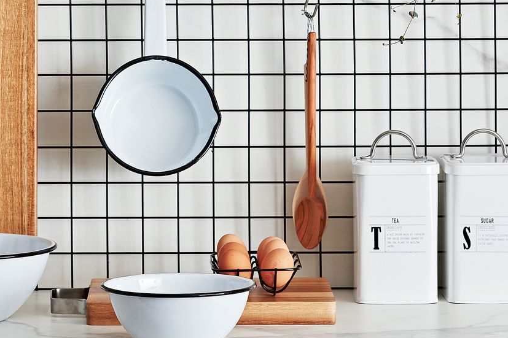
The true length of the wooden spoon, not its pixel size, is 1 ft.
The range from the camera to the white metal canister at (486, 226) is 4 ft.
